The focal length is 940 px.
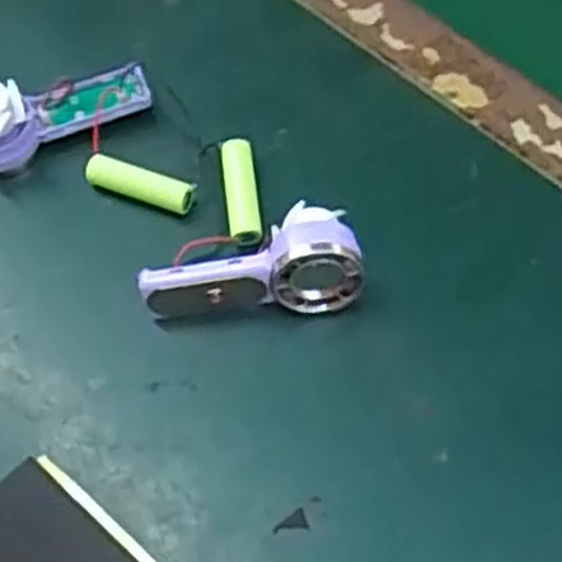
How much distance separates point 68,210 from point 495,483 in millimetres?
234

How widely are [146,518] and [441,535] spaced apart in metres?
0.11

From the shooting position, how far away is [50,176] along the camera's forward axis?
46.1 centimetres

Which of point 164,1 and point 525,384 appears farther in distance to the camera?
point 164,1

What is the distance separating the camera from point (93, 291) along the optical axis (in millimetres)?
428

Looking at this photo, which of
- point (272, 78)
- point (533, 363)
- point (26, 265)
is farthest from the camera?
point (272, 78)

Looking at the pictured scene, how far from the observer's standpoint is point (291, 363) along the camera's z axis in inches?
15.95

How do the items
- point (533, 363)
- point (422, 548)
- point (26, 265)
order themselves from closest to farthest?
point (422, 548), point (533, 363), point (26, 265)

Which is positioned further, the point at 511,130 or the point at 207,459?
the point at 511,130

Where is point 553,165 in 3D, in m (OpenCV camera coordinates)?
(0.131, -0.055, 0.448)

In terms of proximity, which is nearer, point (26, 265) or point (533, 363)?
point (533, 363)

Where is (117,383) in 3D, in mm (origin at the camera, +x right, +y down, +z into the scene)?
(-69, 43, 403)

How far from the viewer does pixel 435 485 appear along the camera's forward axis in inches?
14.63

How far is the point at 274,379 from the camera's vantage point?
1.317 feet

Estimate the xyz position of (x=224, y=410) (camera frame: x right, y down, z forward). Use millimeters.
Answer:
(-23, 54, 394)

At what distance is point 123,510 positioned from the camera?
1.221ft

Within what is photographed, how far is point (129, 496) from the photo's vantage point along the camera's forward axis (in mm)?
375

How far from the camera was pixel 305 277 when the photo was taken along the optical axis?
0.40 m

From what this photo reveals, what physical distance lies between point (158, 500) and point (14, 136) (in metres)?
0.19

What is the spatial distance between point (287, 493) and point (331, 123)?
18.9 centimetres

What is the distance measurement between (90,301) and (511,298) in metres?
0.19

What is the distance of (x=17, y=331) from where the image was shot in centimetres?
41.9

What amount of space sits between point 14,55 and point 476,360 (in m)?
0.30
